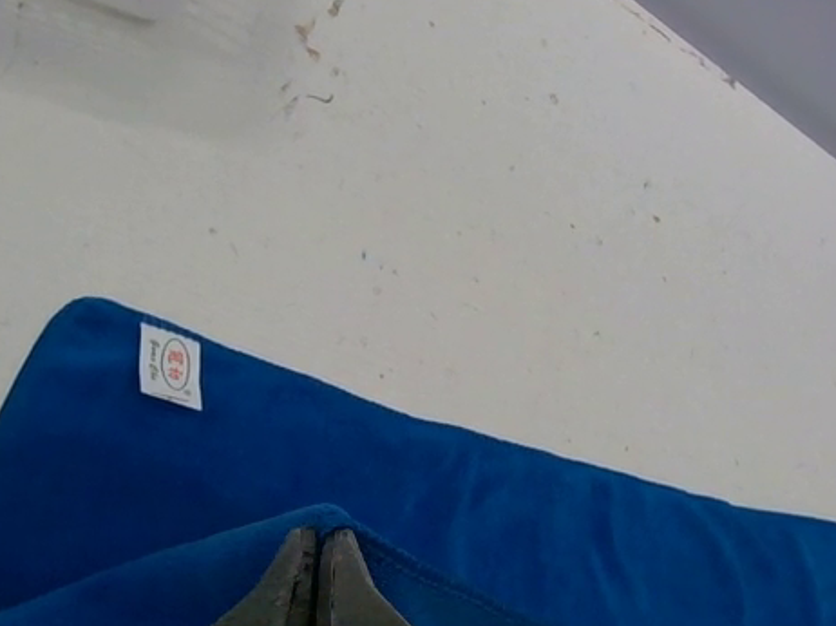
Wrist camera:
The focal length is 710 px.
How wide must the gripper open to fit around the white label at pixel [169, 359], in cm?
2.4 cm
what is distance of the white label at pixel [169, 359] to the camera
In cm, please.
28.7 cm
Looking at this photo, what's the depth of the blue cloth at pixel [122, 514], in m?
0.261 m
